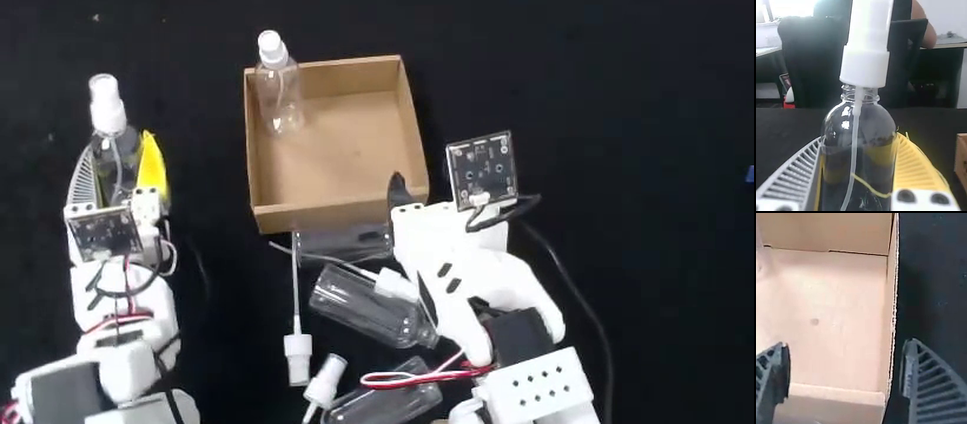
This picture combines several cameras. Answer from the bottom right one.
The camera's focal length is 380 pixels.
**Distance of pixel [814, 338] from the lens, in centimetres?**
25.3 centimetres.

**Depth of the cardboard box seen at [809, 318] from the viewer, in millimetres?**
261 millimetres.

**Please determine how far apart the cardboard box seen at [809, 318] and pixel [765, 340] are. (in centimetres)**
3.4 centimetres.

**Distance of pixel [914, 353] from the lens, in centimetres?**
12.2 centimetres.

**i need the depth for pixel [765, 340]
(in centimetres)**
25.1 centimetres.

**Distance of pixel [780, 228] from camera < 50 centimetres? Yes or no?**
Yes.

